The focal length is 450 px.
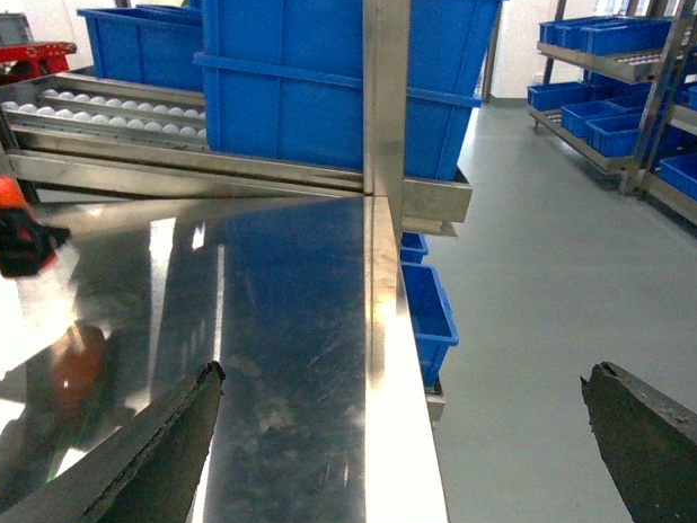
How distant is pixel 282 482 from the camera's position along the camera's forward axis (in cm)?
29.6

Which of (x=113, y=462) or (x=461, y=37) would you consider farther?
(x=461, y=37)

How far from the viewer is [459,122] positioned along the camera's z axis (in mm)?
769

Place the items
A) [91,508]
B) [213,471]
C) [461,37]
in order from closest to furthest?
[91,508], [213,471], [461,37]

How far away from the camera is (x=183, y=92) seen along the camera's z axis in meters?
1.157

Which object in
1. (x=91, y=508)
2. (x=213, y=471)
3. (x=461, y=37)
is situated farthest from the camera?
(x=461, y=37)

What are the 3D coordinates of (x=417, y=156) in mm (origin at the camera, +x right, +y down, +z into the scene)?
(123, -188, 805)

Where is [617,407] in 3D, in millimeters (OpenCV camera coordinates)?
(51, 28, 84)

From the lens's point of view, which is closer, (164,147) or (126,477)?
(126,477)

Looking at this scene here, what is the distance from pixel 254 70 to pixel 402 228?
35.4 centimetres

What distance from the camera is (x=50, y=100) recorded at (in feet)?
3.473

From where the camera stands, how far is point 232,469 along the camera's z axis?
0.306 m

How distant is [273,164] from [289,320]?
39.4 centimetres

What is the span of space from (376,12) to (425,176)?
0.296 meters

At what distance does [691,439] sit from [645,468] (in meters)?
0.013

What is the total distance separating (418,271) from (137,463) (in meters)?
1.296

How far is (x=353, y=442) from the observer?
0.324 m

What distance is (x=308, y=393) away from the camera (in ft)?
1.206

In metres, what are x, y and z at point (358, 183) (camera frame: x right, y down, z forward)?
(0.017, -0.135, 0.783)

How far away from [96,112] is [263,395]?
939mm

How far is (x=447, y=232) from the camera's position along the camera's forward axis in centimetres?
86.0

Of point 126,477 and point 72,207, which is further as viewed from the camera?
point 72,207

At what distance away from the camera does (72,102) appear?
1.047m
